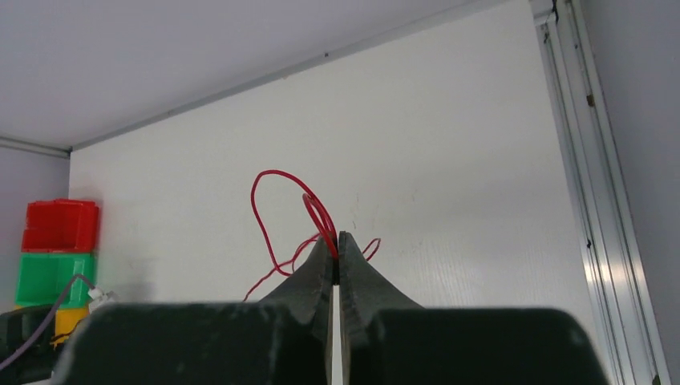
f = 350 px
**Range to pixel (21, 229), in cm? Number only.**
86.4

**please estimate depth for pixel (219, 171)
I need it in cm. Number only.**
68.0

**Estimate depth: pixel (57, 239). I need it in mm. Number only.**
850

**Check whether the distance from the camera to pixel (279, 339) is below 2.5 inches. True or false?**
True

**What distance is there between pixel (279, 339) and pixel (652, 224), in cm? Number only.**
47.9

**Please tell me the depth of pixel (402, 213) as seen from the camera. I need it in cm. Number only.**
51.2

